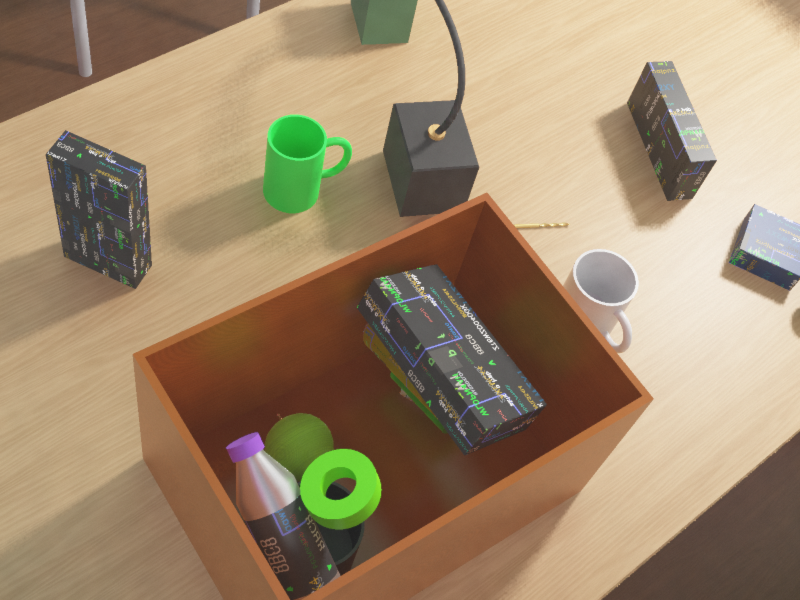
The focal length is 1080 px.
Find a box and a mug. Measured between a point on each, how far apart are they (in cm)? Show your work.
Box: at (670, 131), depth ≈ 136.7 cm
Mug: at (605, 286), depth ≈ 127.2 cm
Offset in the image plane ≈ 22.1 cm
Depth offset = 136.7 - 127.2 = 9.5 cm
Distance = sqrt(offset in the image plane^2 + depth offset^2) = sqrt(22.1^2 + 9.5^2) = 24.1 cm
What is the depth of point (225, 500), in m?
0.860
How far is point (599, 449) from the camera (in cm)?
101.9
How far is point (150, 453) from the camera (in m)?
1.046
